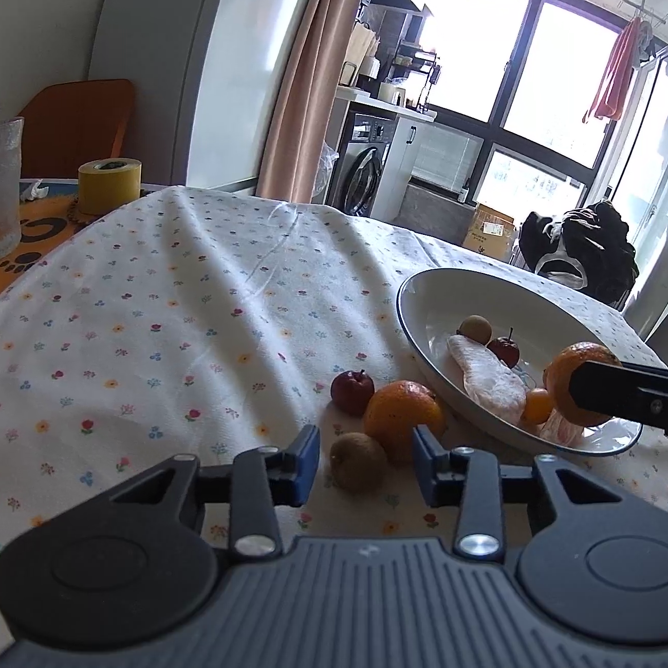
[request] If the image is turned a quarter turn counterclockwise, does the brown round fruit at (355, 455) end up higher or lower than the yellow tape roll at (107, 184)?
[A] higher
[B] lower
[reply] A
[request] If a cord tied at the lens exactly reached the yellow tape roll at (107, 184), would it be too short for the brown round fruit at (355, 455)?
[A] yes
[B] no
[reply] B
[request] Is the yellow tape roll at (107, 184) closer to the image's right edge than to its left edge?
[A] yes
[B] no
[reply] B
[request] Suppose you list the objects from nearest to farthest relative to the camera. Is the brown round fruit at (355, 455) listed later than the yellow tape roll at (107, 184)?
[A] yes
[B] no
[reply] B
